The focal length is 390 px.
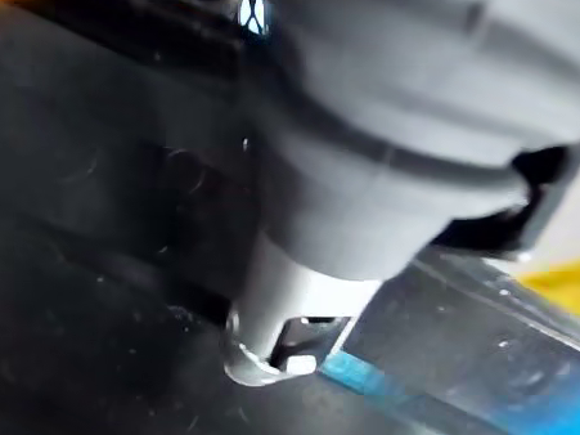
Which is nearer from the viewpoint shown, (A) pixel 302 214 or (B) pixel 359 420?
(A) pixel 302 214

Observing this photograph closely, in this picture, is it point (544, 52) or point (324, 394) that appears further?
point (324, 394)

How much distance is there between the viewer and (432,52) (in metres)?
0.05

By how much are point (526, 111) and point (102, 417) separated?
0.18 meters

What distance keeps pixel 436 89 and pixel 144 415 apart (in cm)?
16.5

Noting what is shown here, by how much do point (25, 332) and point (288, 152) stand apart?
0.16m

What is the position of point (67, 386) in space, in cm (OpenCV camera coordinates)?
(-9.5, 7.2, 16.1)

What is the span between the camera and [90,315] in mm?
154

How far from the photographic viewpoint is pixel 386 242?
7.4 centimetres

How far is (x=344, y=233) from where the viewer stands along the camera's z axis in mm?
73

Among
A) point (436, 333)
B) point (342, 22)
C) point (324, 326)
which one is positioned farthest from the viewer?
point (436, 333)

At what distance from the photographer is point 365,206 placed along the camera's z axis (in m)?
0.07

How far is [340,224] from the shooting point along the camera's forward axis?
0.236 ft

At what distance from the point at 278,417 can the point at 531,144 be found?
133 mm

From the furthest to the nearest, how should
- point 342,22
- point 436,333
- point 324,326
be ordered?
point 436,333
point 324,326
point 342,22

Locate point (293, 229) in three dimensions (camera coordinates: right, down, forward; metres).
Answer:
(0.001, 0.002, 0.076)

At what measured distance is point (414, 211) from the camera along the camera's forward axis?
0.07 meters

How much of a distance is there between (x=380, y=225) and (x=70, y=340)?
146 millimetres

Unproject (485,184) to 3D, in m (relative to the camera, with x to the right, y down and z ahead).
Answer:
(0.031, -0.005, 0.064)

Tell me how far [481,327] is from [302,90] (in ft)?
0.40

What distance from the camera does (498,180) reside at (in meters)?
0.07

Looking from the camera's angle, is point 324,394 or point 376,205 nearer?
point 376,205

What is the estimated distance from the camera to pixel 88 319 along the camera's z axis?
154 millimetres
